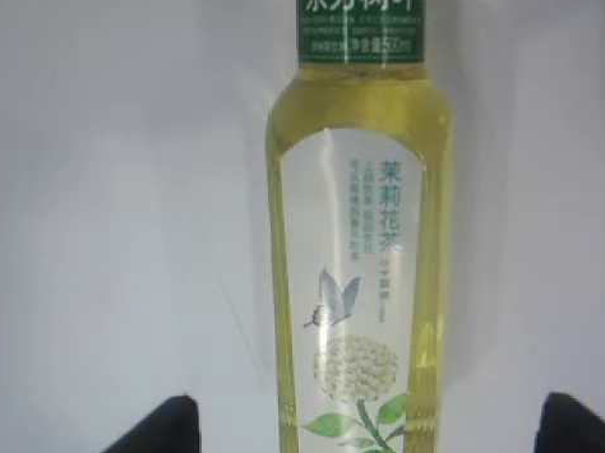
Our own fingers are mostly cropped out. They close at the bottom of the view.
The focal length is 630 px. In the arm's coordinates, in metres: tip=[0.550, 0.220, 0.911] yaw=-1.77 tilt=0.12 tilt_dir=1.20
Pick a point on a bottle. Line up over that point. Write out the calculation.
Bottle: pixel (359, 128)
Where the gripper would land: (395, 284)
Offset right in the image ≈ -0.012 m
Offset up in the image ≈ 0.048 m
Image right, in the arm's axes = (cos(yaw), sin(yaw)) = (cos(-1.77), sin(-1.77)) = (-0.198, -0.980)
Image up, in the arm's axes = (-sin(yaw), cos(yaw)) = (0.980, -0.198)
Move = offset right * image right + offset up * image up = -0.012 * (-0.198, -0.980) + 0.048 * (0.980, -0.198) = (0.049, 0.002) m
Goal = tip + move = (0.550, 0.220) + (0.049, 0.002) = (0.599, 0.222) m
Length of the move = sqrt(0.049^2 + 0.002^2) = 0.049 m
Lined up to begin with (within 0.02 m)? 0.049 >= 0.02, so no
